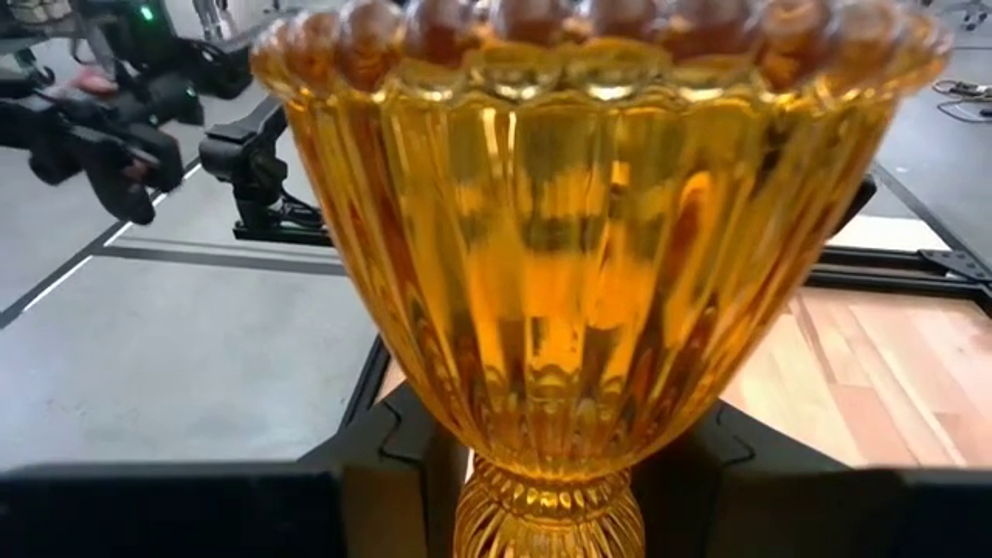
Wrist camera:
> Fingertips to the amber candle stick holder located at column 586, row 161, what's the distance (centimeters)?
around 6.7cm
